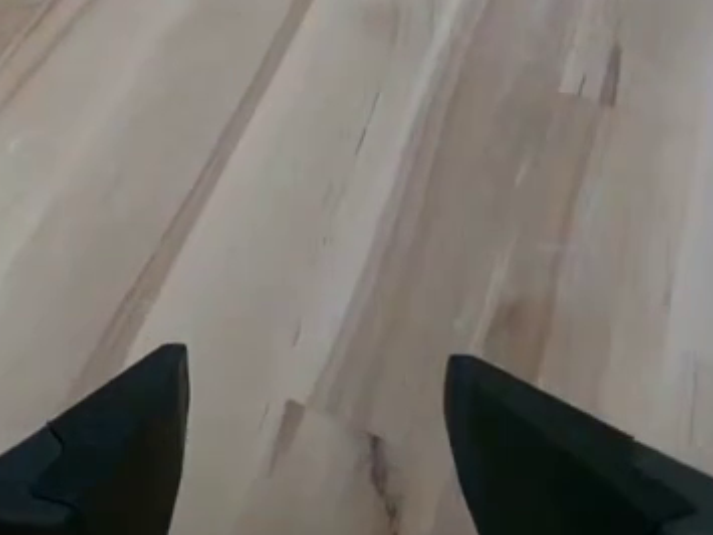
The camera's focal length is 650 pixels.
Operator: Does point x=77, y=194 fall at a range of less than 10 cm from the camera?
Robot: No.
Operator: Tell me how far it is between point x=505, y=471 and point x=709, y=409. Give it in cm.
Robot: 11.4 cm.
Operator: Which of these two is further from the camera: point x=53, y=29, point x=95, y=511?
Robot: Point x=53, y=29.
Operator: Which is closest to the camera between point x=400, y=25 and point x=709, y=409?
Robot: Point x=709, y=409.
Operator: Checking: how far is point x=143, y=99 from my camera right now in cm?
Robot: 20.4 cm.
Operator: Give the depth of point x=505, y=471 relative to the camera. Give it in cm.
Robot: 8.9 cm.
Operator: Please give distance of point x=53, y=29 from point x=95, y=511. Give it in cm.
Robot: 20.6 cm.
Operator: Point x=77, y=194 to point x=400, y=25, how far in cm?
Robot: 12.3 cm.
